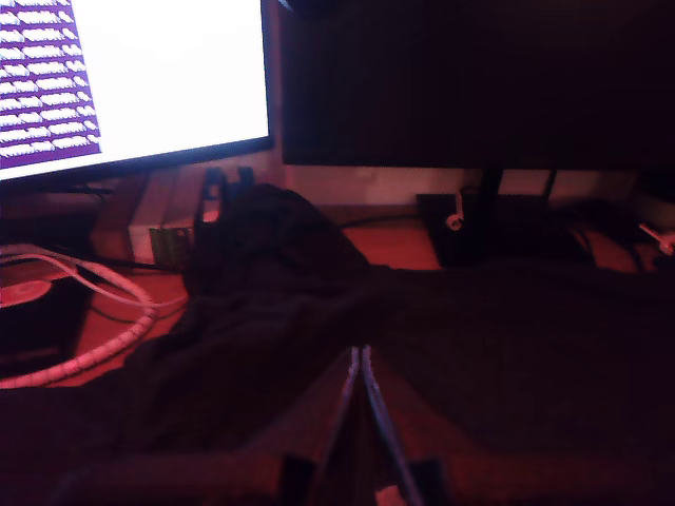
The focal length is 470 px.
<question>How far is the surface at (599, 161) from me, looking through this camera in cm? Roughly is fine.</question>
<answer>53 cm</answer>
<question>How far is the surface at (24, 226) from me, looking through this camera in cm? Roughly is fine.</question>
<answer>56 cm</answer>
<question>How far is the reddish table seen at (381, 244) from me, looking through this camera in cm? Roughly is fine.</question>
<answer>59 cm</answer>
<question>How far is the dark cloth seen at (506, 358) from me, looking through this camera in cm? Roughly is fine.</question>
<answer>42 cm</answer>
